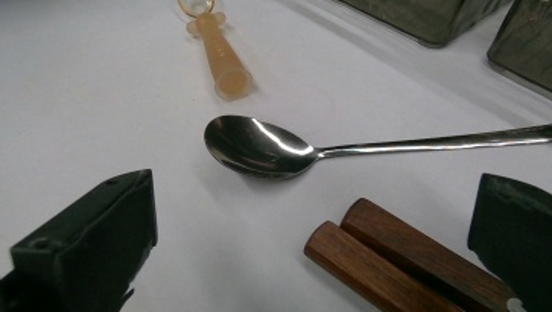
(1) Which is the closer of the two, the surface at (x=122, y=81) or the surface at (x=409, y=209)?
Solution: Of the surface at (x=122, y=81) and the surface at (x=409, y=209), the camera is closer to the surface at (x=409, y=209).
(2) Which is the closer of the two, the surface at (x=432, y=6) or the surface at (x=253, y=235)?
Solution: Of the surface at (x=432, y=6) and the surface at (x=253, y=235), the camera is closer to the surface at (x=253, y=235).
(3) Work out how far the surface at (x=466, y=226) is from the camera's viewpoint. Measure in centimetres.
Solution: From where the picture was taken, the surface at (x=466, y=226) is about 13.0 centimetres away.
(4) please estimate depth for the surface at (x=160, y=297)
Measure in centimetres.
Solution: Relative to the camera, the surface at (x=160, y=297) sits at a depth of 12.2 centimetres.
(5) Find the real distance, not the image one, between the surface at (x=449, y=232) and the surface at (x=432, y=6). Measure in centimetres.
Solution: The distance from the surface at (x=449, y=232) to the surface at (x=432, y=6) is 13.0 centimetres.
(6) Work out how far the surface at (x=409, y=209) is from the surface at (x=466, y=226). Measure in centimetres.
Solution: The Euclidean distance from the surface at (x=409, y=209) to the surface at (x=466, y=226) measures 2.2 centimetres.
